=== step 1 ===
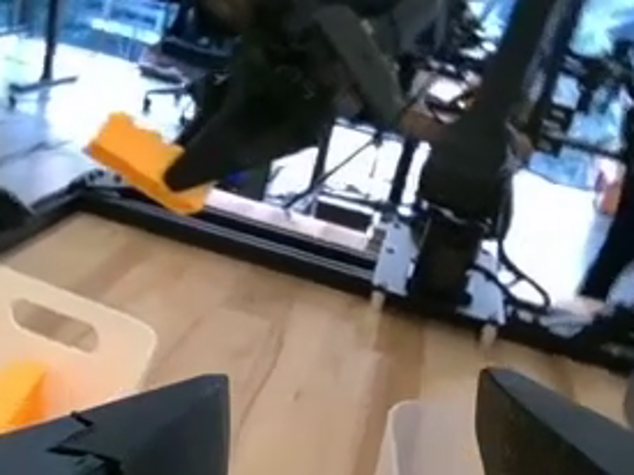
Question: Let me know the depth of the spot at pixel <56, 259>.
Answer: The spot at pixel <56, 259> sits about 0.630 m away.

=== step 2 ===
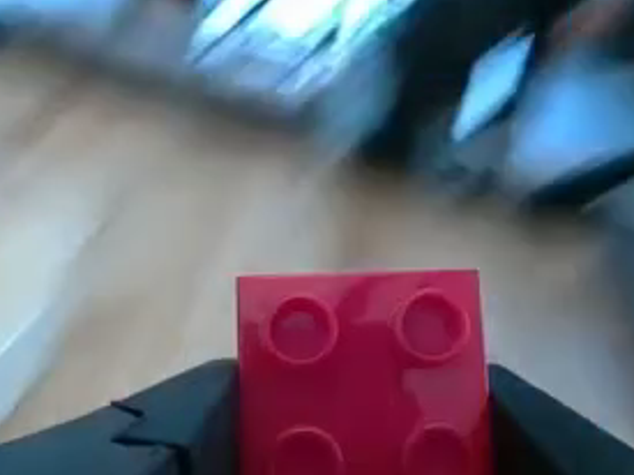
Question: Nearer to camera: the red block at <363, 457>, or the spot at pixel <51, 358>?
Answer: The red block at <363, 457>.

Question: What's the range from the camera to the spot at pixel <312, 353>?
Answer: I'd say 0.094 m.

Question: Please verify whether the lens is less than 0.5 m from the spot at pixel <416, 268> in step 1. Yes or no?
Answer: No.

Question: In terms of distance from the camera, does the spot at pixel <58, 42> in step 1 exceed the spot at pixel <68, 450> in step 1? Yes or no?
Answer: Yes.

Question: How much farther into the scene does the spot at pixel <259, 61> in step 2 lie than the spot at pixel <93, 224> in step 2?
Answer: Something like 0.249 m.

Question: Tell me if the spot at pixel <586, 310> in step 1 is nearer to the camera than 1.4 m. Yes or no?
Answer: Yes.

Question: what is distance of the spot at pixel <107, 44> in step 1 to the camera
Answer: About 4.424 m.

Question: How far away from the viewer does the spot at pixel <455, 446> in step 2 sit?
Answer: Depth: 0.089 m.

